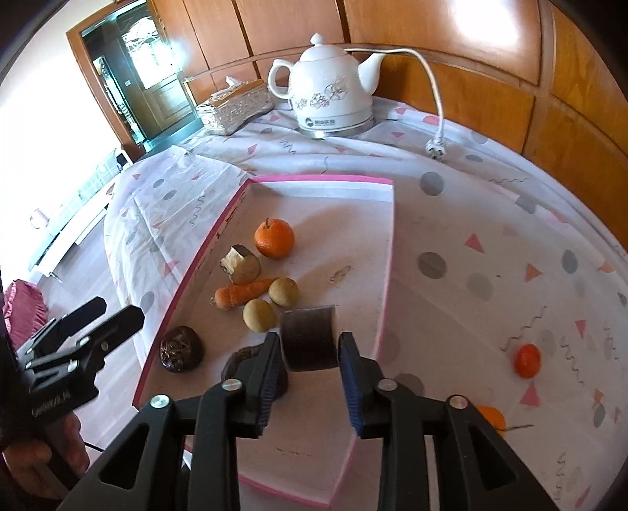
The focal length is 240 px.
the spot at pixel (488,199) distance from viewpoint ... 224 mm
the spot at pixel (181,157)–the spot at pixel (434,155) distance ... 558 mm
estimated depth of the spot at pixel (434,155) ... 285 mm
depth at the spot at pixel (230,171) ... 368 mm
